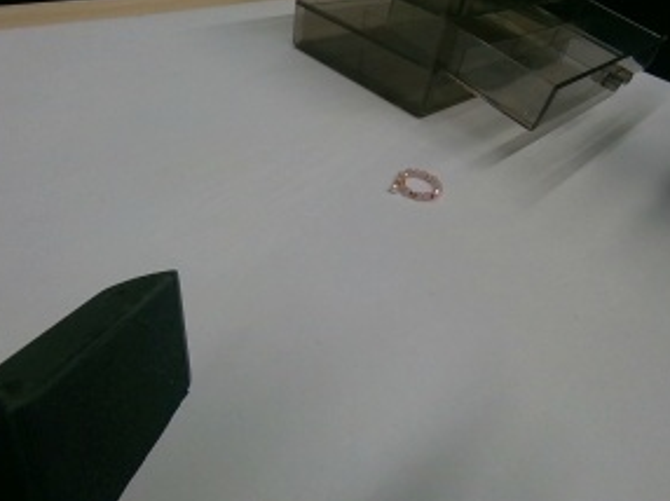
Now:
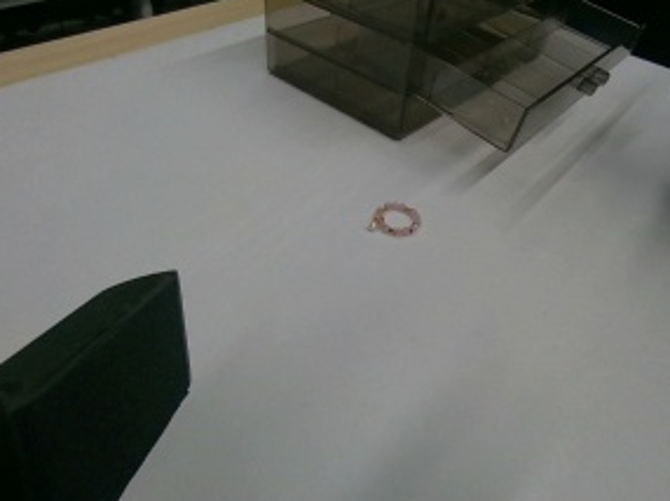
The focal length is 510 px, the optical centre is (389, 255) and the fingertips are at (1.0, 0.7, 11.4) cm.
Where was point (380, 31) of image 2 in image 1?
[413, 3]
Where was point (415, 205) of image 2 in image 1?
[437, 173]
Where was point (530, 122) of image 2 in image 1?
[557, 105]
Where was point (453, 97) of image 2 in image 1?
[480, 78]
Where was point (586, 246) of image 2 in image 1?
[604, 230]
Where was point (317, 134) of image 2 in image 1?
[338, 105]
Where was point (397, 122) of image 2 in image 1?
[420, 100]
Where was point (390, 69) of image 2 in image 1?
[419, 43]
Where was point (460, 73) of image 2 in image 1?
[491, 51]
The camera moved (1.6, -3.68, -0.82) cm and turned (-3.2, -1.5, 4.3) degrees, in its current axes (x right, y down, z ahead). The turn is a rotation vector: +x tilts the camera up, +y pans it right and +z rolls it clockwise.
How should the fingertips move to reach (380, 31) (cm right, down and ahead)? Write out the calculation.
Match in image 1: (413, 3)
Lens distortion: small
Without the rotation = (413, 3) rotated by (3.2, 1.5, -4.3) degrees = (407, -35)
Disparity in y = -35 - 31 = -66 px
Pixels from centre = -35 - 255 = -290 px
Depth = (focal length × move down - pixels from centre × move ahead) / disparity = (510 × (-3.68) - (-290) × (-0.82)) / (-66) = (-1876.8 - 237.8) / (-66) = -2114.6 / (-66) = 32.0 cm
Right of the camera = (x - centre x) × depth / focal length = (380 - 389) × 32.0 / 510 = -0.6 cm
Down from the camera = (y - centre y) × depth / focal length = (31 - 255) × 32.0 / 510 = -14.1 cm
From the fingertips = (right, down, depth) - fingertips = (-0.6, -14.1, 32.0) - (1.0, 0.7, 11.4) = (-1.6, -14.8, 20.6) cm
Between the fingers? no
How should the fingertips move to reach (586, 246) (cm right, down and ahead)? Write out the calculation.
Match in image 1: (604, 230)
Lens distortion: small
Without the rotation = (604, 230) rotated by (3.2, 1.5, -4.3) degrees = (617, 184)
Disparity in y = 184 - 246 = -62 px
Pixels from centre = 184 - 255 = -71 px
Depth = (focal length × move down - pixels from centre × move ahead) / disparity = (510 × (-3.68) - (-71) × (-0.82)) / (-62) = (-1876.8 - 58.22) / (-62) = -1935.02 / (-62) = 31.2 cm
Right of the camera = (x - centre x) × depth / focal length = (586 - 389) × 31.2 / 510 = 12.1 cm
Down from the camera = (y - centre y) × depth / focal length = (246 - 255) × 31.2 / 510 = -0.6 cm
From the fingertips = (right, down, depth) - fingertips = (12.1, -0.6, 31.2) - (1.0, 0.7, 11.4) = (11.1, -1.3, 19.8) cm
Between the fingers? no
